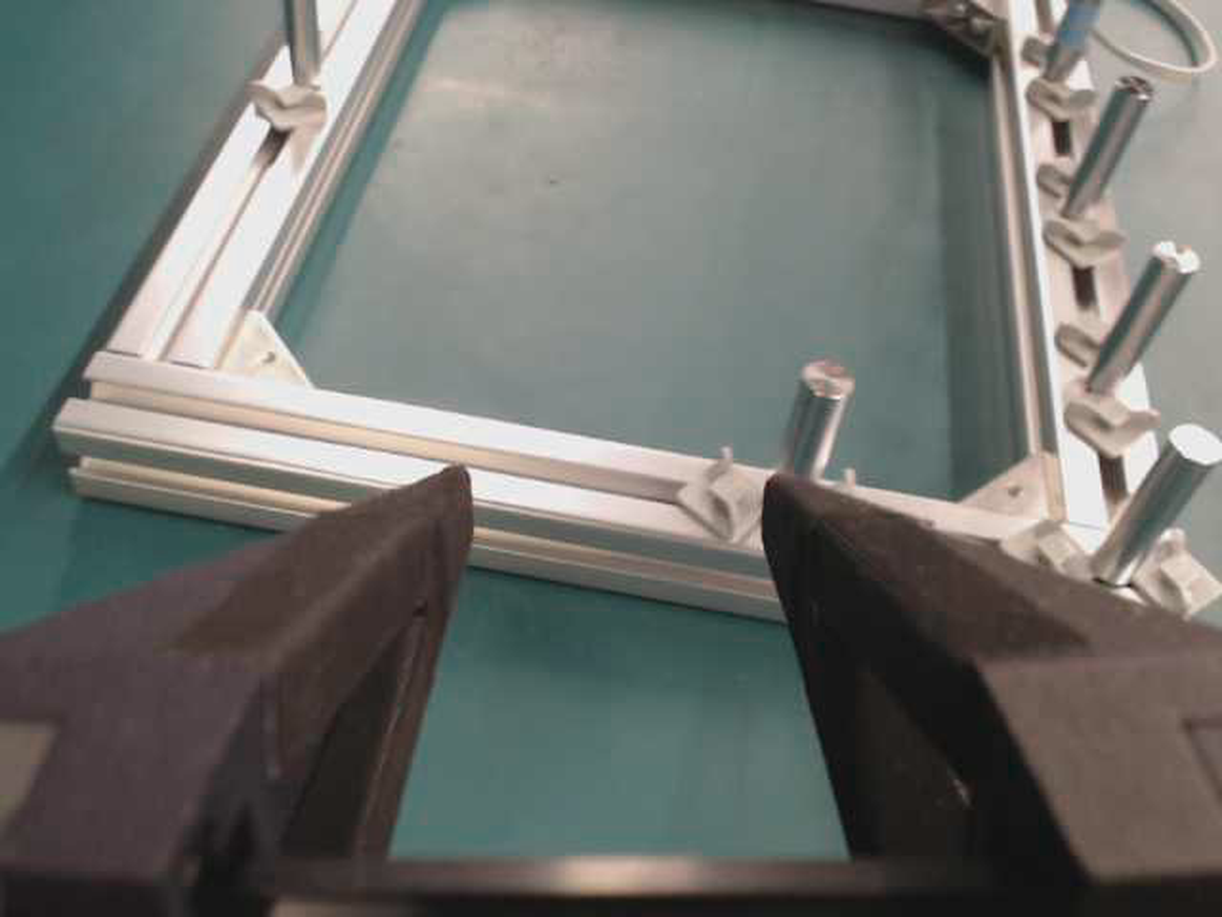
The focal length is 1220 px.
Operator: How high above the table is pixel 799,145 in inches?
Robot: Its height is 0.0 in.
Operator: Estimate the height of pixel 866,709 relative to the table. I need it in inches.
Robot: It's 7.5 in up.
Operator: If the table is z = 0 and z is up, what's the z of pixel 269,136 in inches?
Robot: It's 0.9 in up.
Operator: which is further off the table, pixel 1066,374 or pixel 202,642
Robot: It's pixel 202,642.
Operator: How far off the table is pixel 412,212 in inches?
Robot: It's 0.0 in up.
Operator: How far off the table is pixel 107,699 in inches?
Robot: Its height is 8.8 in.
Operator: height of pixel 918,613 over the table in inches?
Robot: It's 8.5 in up.
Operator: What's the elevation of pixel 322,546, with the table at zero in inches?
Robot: Its height is 8.0 in.
